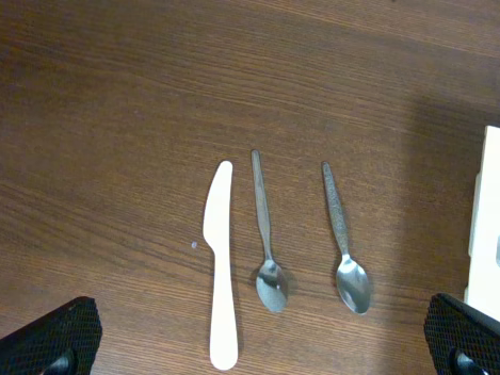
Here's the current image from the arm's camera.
(1) What's the spacing between the jaw tips and the white knife, in centimetres?
Solution: around 21.4 centimetres
(2) What's the spacing between the jaw tips and the steel spoon near (353, 282), in centimetres?
Solution: around 22.1 centimetres
